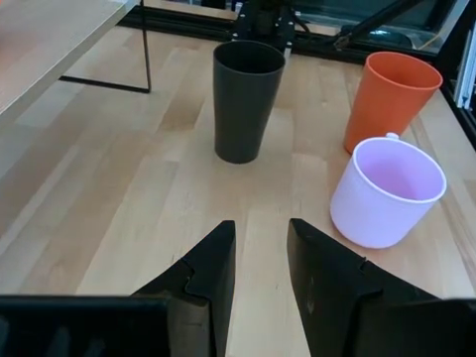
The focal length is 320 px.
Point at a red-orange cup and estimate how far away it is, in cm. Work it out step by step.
Position in the image: (417, 79)
Edge pixels: (356, 97), (416, 115)
Span in pixels = sqrt((416 - 356)^2 + (115 - 97)^2) = 63 px
Real span ≈ 7.1 cm
Depth = focal length * real span / span in pixels = 320 * 7.1 / 63 = 36.1 cm
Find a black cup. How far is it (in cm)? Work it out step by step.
Position in the image: (248, 60)
Edge pixels: (248, 41), (248, 161)
Span in pixels = 161 - 41 = 120 px
Real span ≈ 14.2 cm
Depth = focal length * real span / span in pixels = 320 * 14.2 / 120 = 37.9 cm
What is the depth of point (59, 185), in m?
0.362
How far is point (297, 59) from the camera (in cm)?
63.9
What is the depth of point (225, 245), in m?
0.086
